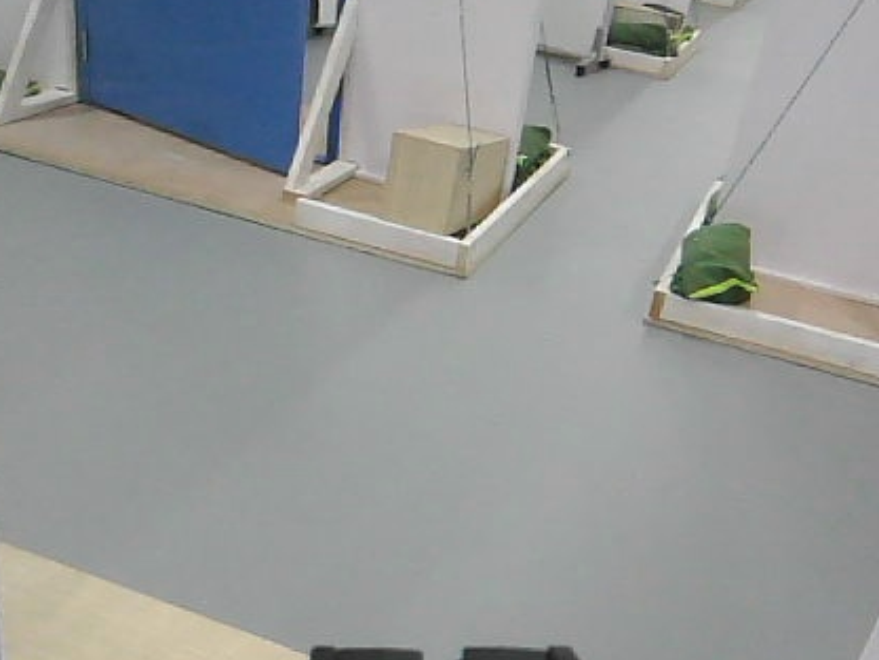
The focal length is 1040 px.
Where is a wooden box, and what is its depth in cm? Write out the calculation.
Pixel: (431, 195)
Opposite edges: (440, 232), (455, 125)
Apparent span = sqrt((455 - 440)^2 + (232 - 125)^2) = 108 px
True span ≈ 31.3 cm
Distance = focal length * true span / apparent span = 1040 * 31.3 / 108 = 301.4 cm
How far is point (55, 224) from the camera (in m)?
2.76
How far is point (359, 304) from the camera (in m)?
2.58
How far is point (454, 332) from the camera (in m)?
2.52
